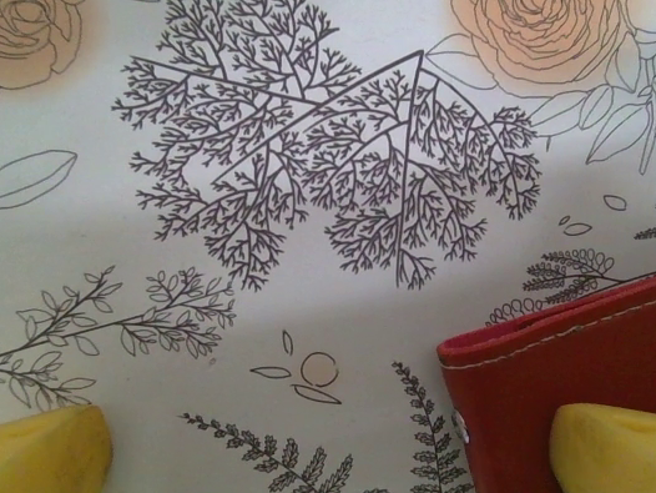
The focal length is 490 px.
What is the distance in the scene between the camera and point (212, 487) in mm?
98

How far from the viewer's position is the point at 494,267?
10.1cm

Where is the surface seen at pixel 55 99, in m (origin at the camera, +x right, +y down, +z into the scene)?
(-0.053, -0.028, 0.094)

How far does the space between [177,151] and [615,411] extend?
0.095 metres

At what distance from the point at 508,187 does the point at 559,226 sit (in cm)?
1.4

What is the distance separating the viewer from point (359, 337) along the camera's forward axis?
3.90 inches

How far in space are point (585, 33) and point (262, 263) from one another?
0.083m

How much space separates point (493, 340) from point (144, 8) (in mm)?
93

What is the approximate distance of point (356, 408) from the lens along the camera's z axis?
0.099 meters

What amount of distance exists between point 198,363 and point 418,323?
0.045 m

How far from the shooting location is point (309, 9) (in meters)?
0.097

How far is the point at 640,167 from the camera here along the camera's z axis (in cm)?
10.2

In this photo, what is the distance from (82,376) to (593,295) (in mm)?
105

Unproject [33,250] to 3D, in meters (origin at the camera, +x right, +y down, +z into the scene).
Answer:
(-0.057, 0.001, 0.094)

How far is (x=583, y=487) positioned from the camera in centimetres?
8.7

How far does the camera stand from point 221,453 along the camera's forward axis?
98 millimetres

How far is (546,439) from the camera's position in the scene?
9.3 centimetres

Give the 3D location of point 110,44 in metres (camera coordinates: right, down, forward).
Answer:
(-0.042, -0.039, 0.095)
